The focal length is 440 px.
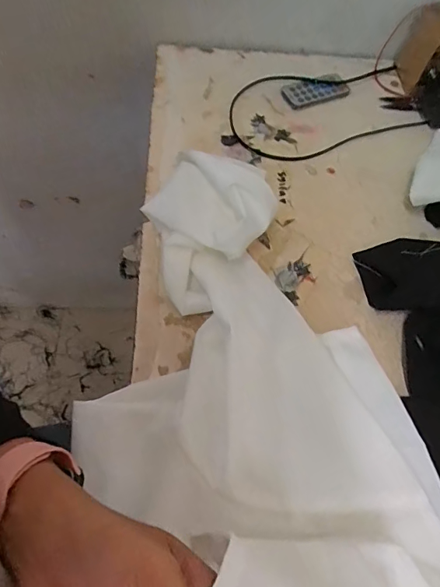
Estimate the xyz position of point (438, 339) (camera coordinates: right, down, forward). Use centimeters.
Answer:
(19.1, 4.0, 38.6)

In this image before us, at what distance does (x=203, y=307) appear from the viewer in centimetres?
39.5

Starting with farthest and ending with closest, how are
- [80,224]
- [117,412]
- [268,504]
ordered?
1. [80,224]
2. [117,412]
3. [268,504]

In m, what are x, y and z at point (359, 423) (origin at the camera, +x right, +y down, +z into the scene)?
(0.108, 0.100, 0.341)

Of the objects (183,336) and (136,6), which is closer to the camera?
(183,336)

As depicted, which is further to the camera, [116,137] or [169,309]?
[116,137]

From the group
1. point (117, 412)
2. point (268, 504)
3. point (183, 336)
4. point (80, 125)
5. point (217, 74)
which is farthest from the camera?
point (80, 125)

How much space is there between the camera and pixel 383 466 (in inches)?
12.75

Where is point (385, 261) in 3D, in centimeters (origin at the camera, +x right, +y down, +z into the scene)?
(15.9, -3.0, 42.7)

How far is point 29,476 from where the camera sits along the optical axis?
24.3 cm

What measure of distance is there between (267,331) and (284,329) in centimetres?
1.6

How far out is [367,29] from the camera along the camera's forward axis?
623 millimetres

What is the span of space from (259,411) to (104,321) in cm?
93.3

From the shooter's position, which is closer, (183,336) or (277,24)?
(183,336)

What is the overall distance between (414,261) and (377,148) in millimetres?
158

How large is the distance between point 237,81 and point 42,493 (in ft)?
1.563

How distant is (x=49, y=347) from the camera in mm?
1126

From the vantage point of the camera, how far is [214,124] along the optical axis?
0.512 metres

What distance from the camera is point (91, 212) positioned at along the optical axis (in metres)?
0.926

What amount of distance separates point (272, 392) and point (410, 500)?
120mm

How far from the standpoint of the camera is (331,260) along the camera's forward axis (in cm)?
43.4

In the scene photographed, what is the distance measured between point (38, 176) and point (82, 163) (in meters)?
0.087

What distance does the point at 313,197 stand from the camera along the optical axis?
0.472 m
